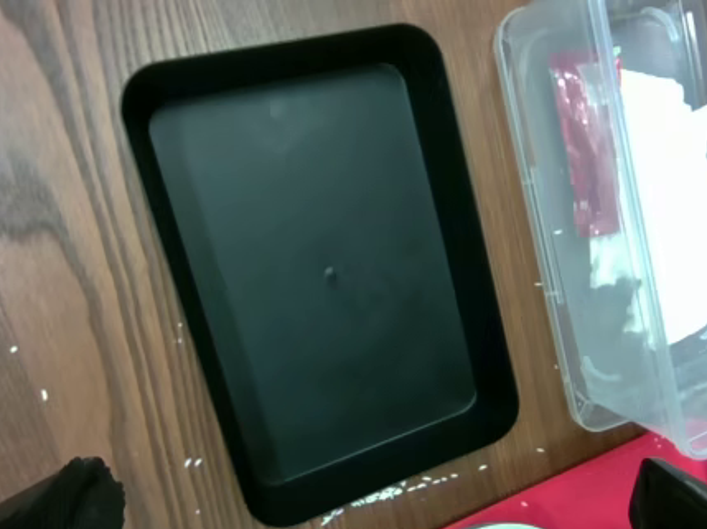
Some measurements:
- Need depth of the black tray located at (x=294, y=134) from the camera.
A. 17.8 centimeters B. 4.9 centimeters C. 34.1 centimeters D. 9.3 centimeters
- C
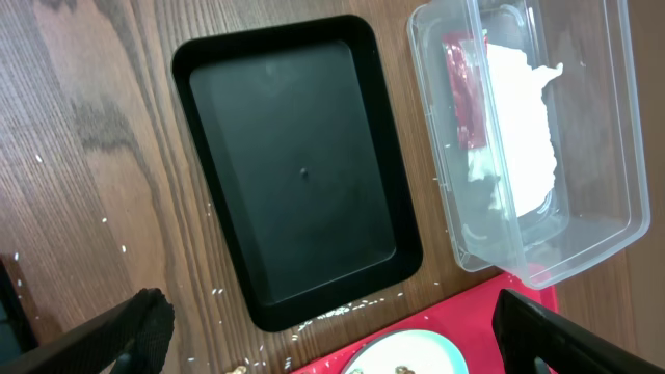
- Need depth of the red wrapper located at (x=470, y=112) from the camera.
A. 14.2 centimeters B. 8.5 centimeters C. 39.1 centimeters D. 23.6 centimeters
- C
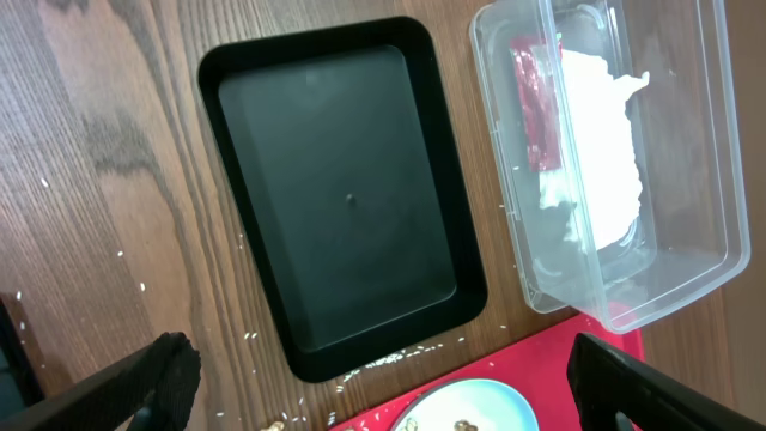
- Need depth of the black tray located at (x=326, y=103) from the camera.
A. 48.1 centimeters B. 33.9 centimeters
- B
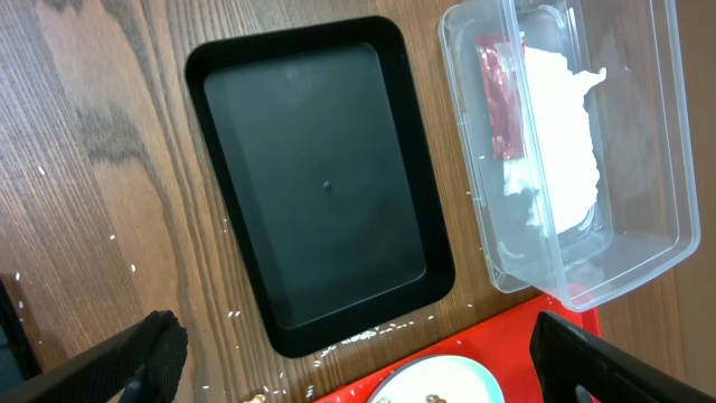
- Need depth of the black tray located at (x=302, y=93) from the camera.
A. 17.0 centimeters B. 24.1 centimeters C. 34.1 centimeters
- C
